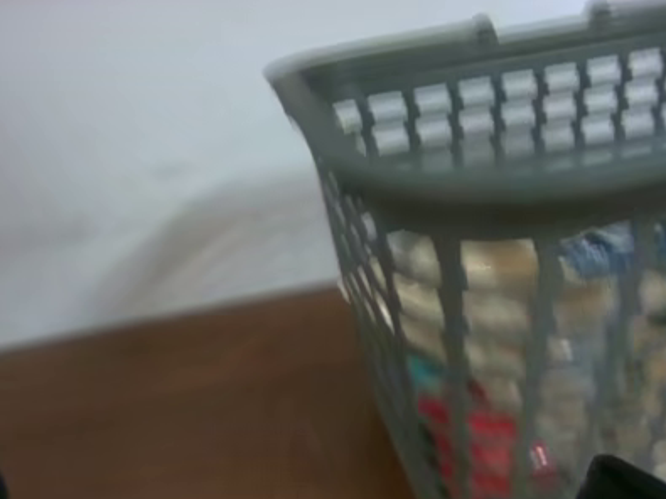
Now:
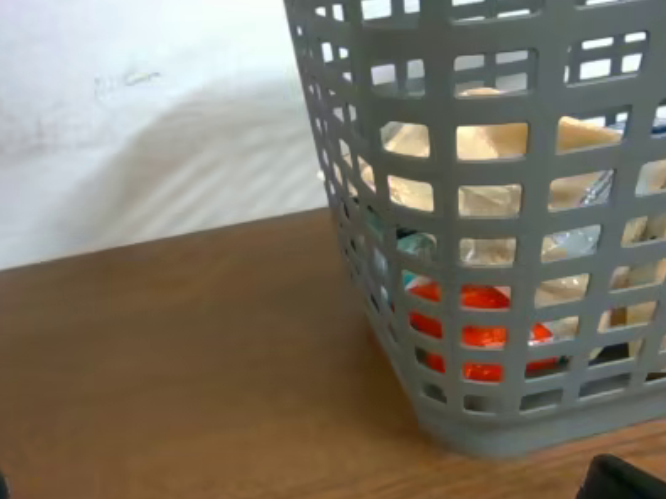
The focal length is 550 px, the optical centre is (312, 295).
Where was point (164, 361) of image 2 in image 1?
[197, 448]
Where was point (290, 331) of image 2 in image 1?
[311, 419]
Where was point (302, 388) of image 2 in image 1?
[323, 481]
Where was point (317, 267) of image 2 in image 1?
[335, 348]
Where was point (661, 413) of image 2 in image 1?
out of view
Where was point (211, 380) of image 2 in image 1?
[240, 470]
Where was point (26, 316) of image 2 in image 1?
[67, 393]
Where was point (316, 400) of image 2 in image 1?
[335, 495]
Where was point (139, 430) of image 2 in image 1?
out of view
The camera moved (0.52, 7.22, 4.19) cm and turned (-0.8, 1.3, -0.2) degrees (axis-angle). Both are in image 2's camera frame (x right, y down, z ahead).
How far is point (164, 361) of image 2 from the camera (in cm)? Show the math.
Match in image 1: (197, 448)
Lens distortion: small
Without the rotation = (197, 448) rotated by (0.8, -1.3, 0.2) degrees = (184, 440)
Shift in y = 440 − 361 = 79 px
Pixels from centre = 440 − 295 = 145 px
Depth = (focal length × move down − pixels from centre × move ahead) ÷ shift = (550 × 7.22 − 145 × 4.19) ÷ 79 = (3971 − 607.55) ÷ 79 = 3363.45 ÷ 79 = 42.6 cm
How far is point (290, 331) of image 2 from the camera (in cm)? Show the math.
Match in image 1: (311, 419)
Lens distortion: small
Without the rotation = (311, 419) rotated by (0.8, -1.3, 0.2) degrees = (298, 411)
Shift in y = 411 − 331 = 80 px
Pixels from centre = 411 − 295 = 116 px
Depth = (focal length × move down − pixels from centre × move ahead) ÷ shift = (550 × 7.22 − 116 × 4.19) ÷ 80 = (3971 − 486.04) ÷ 80 = 3484.96 ÷ 80 = 43.6 cm
